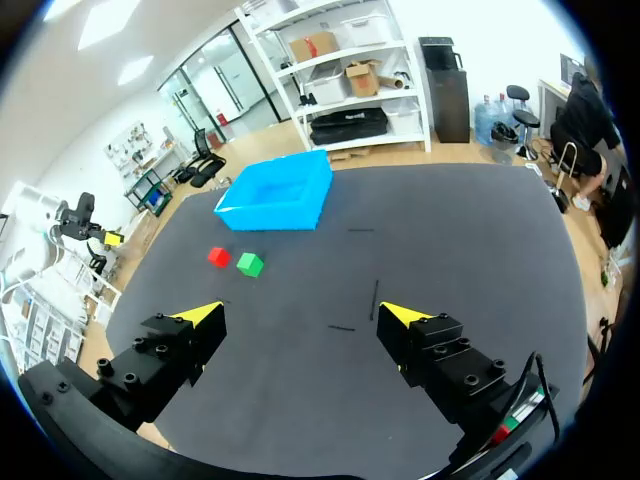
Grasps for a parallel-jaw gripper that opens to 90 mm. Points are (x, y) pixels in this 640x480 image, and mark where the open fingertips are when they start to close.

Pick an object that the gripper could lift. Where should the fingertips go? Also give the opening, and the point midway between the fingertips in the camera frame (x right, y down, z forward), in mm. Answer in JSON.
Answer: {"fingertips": [[212, 269], [229, 249]], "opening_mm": 58, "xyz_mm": [-186, 57, 424]}

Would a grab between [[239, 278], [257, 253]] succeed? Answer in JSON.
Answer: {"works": true}

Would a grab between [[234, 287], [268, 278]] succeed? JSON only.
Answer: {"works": false, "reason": "misses"}

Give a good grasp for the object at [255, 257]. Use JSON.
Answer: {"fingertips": [[244, 281], [261, 255]]}

